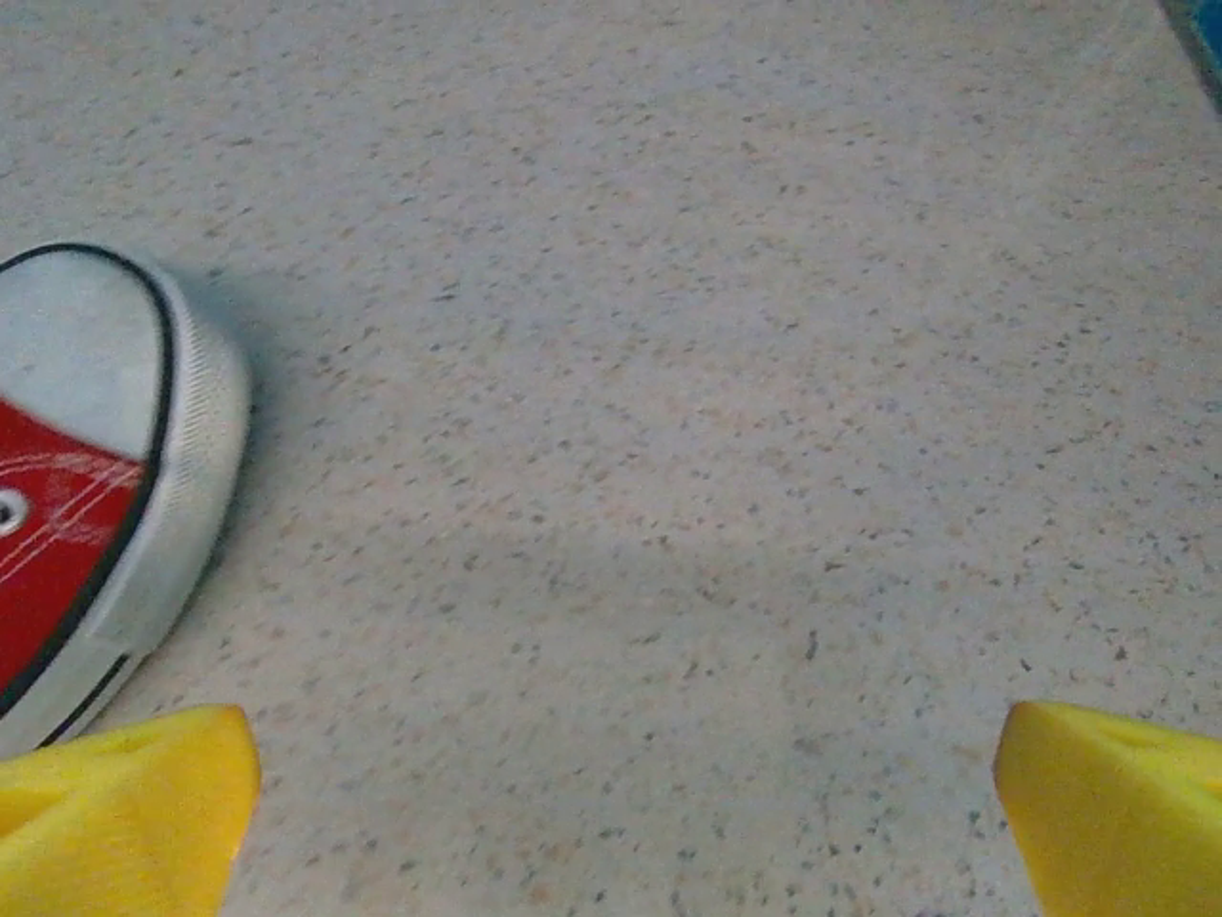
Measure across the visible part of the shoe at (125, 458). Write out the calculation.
Real size ≈ 9.9 cm
Endpoints: (125, 256), (125, 679)
Size in the image = 679 − 256 = 423 px
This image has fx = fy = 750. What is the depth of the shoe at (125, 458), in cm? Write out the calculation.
Distance from the camera = focal length × real size ÷ size in the image = 750 × 9.9 ÷ 423 = 17.6 cm
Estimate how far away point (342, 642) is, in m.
0.186
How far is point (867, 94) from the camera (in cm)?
30.8
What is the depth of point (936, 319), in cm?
25.3
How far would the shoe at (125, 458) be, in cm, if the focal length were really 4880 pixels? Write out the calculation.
Distance from the camera = focal length × real size ÷ size in the image = 4880 × 9.9 ÷ 423 = 114.2 cm
